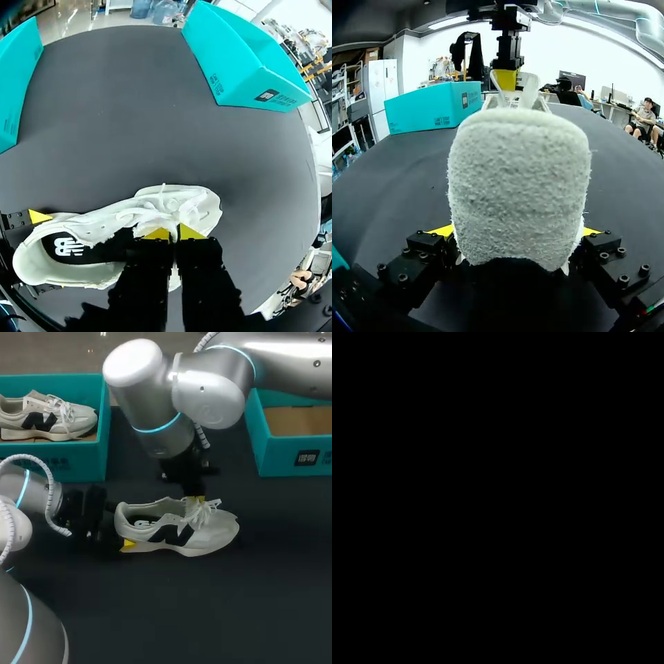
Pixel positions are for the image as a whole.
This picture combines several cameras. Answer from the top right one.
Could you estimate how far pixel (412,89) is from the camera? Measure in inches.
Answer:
103.6
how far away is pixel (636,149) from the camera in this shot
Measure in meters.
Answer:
0.284
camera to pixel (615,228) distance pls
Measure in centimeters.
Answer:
11.0
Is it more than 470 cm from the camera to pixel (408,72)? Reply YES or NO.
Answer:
NO
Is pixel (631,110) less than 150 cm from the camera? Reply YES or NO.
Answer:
NO
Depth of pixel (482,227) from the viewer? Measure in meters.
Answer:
0.052
